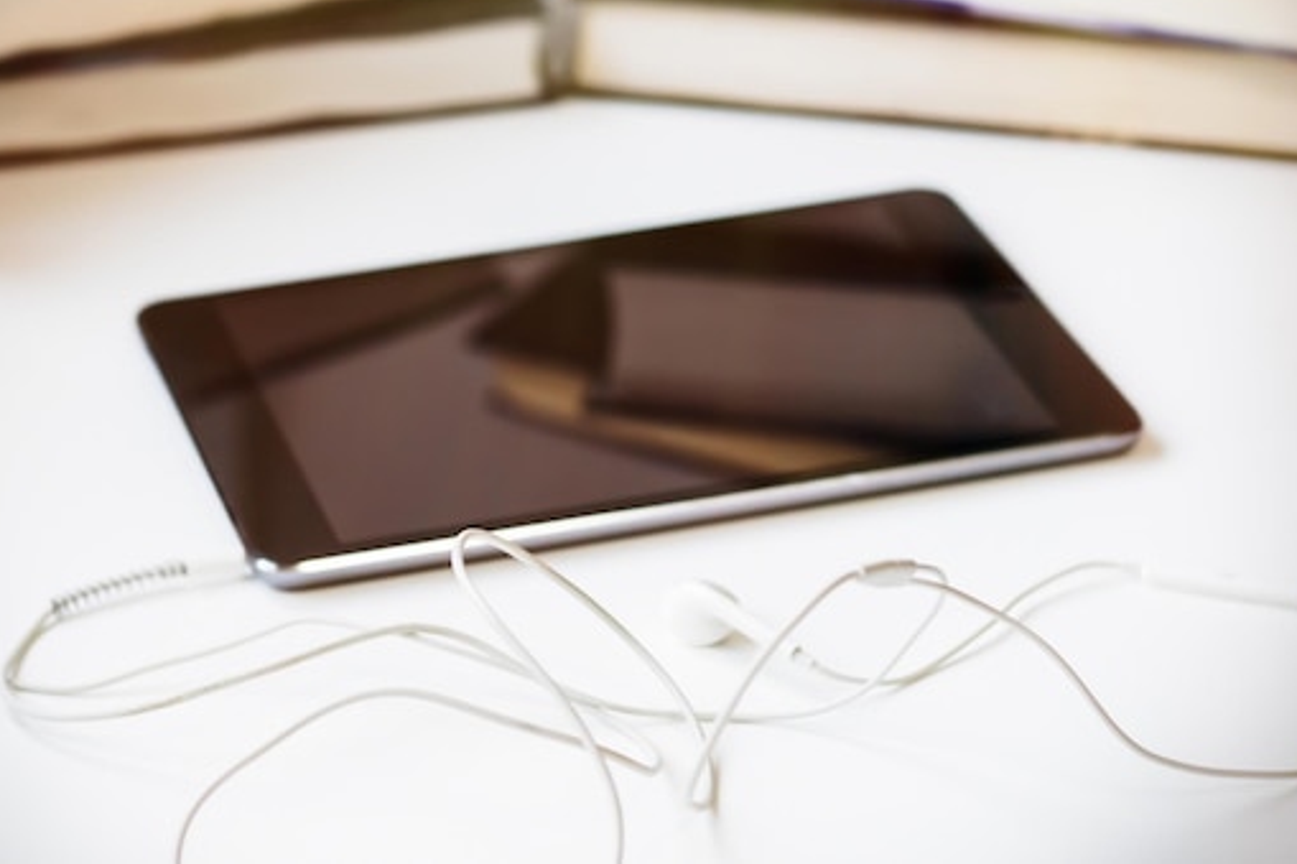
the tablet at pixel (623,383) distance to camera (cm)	65
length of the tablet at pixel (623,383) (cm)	20
